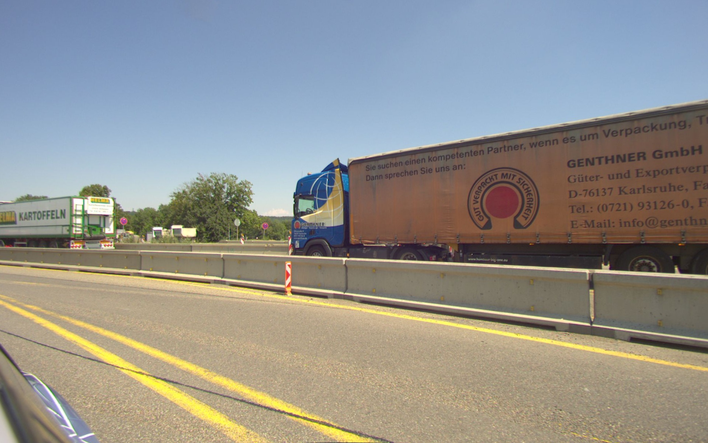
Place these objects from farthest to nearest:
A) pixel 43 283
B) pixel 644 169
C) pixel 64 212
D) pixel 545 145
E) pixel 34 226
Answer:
1. pixel 34 226
2. pixel 64 212
3. pixel 43 283
4. pixel 545 145
5. pixel 644 169

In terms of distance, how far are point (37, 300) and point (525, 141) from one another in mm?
11814

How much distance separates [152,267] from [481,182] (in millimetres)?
10075

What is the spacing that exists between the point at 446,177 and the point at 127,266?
10535 millimetres

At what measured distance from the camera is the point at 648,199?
807cm

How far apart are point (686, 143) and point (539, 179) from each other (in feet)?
9.26

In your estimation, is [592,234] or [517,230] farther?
[517,230]

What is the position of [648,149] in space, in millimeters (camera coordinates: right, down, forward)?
(6607, -1516, 8118)

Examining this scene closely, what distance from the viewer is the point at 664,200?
7.89 metres

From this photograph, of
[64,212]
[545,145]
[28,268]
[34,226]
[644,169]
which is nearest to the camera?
[644,169]

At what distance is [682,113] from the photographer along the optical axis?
7.83 m

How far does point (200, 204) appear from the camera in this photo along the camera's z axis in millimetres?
72636

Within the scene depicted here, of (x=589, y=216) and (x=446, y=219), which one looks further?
(x=446, y=219)

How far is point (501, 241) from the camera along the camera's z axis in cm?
981

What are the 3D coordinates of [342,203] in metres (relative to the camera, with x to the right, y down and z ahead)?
(-0.20, -0.56, 12.84)

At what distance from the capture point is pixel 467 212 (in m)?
10.4

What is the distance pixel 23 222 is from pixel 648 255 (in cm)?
3227

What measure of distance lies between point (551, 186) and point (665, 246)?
8.76 feet

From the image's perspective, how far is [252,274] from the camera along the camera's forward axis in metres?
8.79

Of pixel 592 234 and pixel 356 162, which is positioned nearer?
pixel 592 234

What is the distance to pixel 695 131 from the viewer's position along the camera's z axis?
7.66m

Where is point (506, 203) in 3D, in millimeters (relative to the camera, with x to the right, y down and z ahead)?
(4205, -416, 9766)

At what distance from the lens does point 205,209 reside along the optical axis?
7335 centimetres
